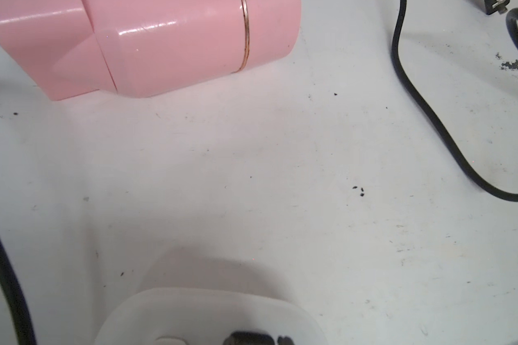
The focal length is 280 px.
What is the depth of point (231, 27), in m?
0.156
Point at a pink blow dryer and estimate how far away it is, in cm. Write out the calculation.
Position in the image: (155, 23)
Opposite edges: (2, 47), (300, 0)
Size in pixels = sqrt((300 - 2)^2 + (47 - 0)^2) = 302 px
True size ≈ 15.2 cm
Depth = focal length * true size / size in pixels = 280 * 15.2 / 302 = 14.1 cm
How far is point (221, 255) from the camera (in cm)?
15.4
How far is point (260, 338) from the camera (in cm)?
9.0
